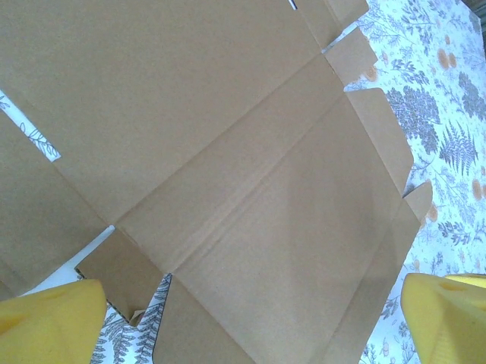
**How far must I push the gripper forward so the fingertips line up with the cardboard at pixel (203, 124)? A rough figure will do.**
160 millimetres

**Is the cardboard at pixel (203, 124) on the gripper's right or left side?**
left

